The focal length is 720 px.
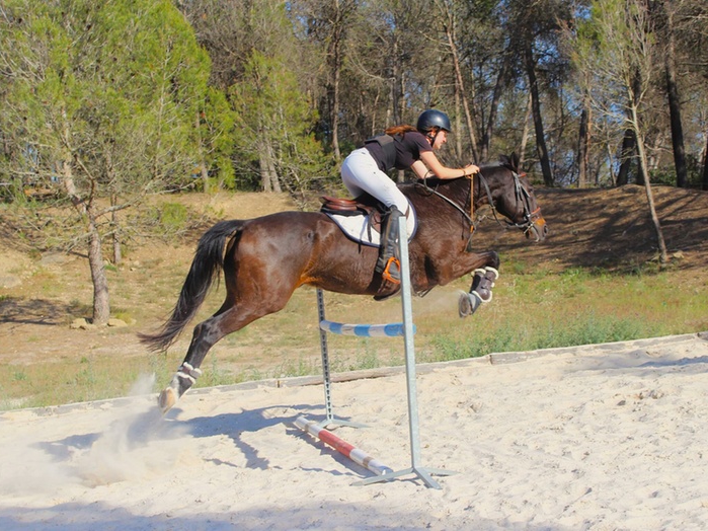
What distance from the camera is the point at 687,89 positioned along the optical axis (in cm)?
3018

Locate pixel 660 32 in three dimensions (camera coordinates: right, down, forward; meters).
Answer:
(10.39, -7.87, 24.30)

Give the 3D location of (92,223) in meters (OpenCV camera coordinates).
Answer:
(-7.34, -1.18, 20.53)

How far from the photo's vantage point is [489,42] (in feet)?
108

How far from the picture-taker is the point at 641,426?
603 cm

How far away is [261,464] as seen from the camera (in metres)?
6.25

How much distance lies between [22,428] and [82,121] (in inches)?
488

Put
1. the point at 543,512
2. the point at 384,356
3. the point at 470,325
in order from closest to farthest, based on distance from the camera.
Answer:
the point at 543,512, the point at 384,356, the point at 470,325

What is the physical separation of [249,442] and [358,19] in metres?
28.6

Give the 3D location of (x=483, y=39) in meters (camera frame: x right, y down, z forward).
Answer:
(5.90, -10.31, 32.87)

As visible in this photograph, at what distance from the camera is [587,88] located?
2080 centimetres

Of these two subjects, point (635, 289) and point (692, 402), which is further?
point (635, 289)

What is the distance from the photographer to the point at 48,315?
2162cm

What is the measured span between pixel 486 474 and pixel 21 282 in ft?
74.6

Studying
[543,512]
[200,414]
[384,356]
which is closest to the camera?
[543,512]

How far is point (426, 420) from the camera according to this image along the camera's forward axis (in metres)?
7.13

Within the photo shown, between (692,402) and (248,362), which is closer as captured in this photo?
(692,402)

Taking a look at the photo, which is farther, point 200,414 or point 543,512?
point 200,414

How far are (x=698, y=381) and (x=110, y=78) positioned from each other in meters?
16.9

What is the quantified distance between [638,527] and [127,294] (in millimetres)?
21708

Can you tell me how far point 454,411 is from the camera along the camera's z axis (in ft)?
24.0

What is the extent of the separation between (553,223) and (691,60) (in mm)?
7739

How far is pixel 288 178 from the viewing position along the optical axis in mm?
28959
